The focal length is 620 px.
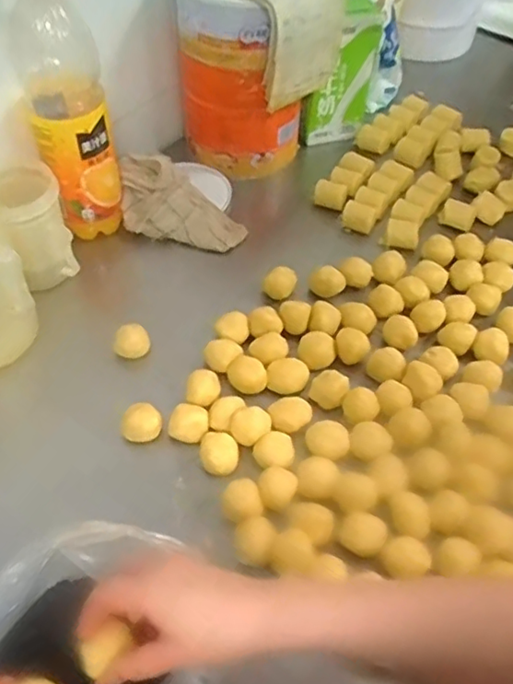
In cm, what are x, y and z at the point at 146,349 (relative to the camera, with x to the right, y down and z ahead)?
(-12.8, 0.9, 72.5)

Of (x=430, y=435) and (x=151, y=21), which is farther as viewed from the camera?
(x=151, y=21)

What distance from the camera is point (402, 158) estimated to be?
93.9 centimetres

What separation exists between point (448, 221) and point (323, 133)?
255 mm

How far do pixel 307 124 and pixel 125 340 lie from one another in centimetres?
47.9

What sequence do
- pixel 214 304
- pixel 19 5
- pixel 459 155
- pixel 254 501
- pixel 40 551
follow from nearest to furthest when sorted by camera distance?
pixel 40 551 < pixel 254 501 < pixel 19 5 < pixel 214 304 < pixel 459 155

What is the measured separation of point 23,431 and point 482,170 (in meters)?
0.75

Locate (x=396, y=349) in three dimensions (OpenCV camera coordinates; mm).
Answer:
(160, 9, 716)

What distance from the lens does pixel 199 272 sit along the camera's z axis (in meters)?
0.84

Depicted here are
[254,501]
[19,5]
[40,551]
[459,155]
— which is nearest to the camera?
[40,551]

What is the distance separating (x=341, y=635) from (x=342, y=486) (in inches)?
10.16

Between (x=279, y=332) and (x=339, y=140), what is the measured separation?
1.401 ft

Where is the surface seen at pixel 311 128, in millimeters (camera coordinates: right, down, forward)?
(85, -329, 977)

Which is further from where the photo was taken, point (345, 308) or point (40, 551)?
point (345, 308)

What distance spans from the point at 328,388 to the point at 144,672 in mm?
384

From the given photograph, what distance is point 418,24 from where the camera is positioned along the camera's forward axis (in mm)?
1138

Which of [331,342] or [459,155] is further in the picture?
[459,155]

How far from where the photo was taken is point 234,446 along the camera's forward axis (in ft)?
2.08

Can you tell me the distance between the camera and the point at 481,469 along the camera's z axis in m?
0.64

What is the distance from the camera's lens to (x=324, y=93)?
0.93 meters

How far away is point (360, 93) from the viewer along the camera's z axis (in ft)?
3.20

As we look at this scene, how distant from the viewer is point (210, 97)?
0.86m

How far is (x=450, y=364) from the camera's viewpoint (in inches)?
28.35
